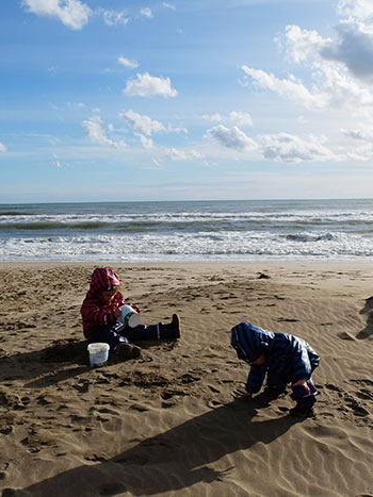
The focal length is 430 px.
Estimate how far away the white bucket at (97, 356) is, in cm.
521.5
